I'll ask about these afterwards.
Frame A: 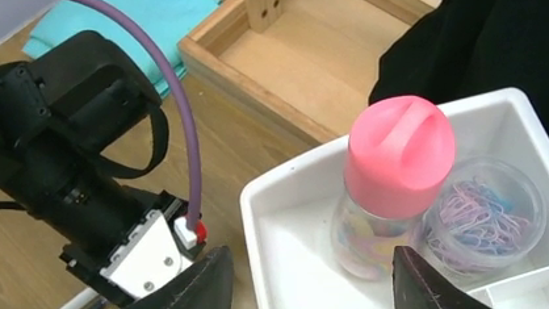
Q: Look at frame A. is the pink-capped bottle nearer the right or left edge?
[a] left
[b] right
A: b
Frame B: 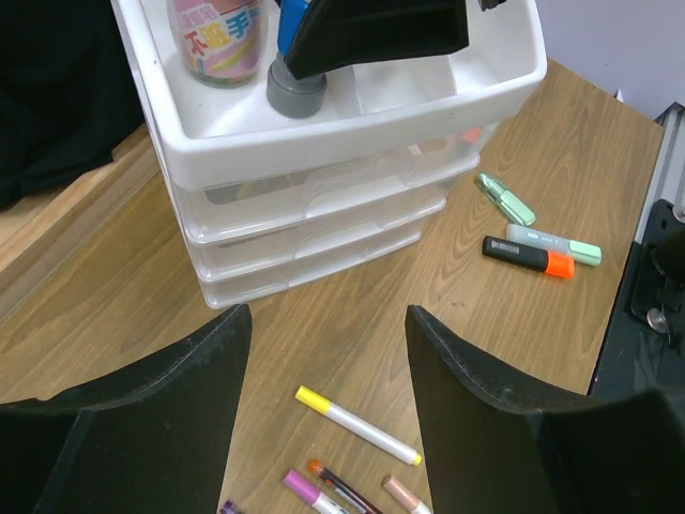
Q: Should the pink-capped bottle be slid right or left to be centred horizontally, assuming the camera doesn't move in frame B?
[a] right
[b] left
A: a
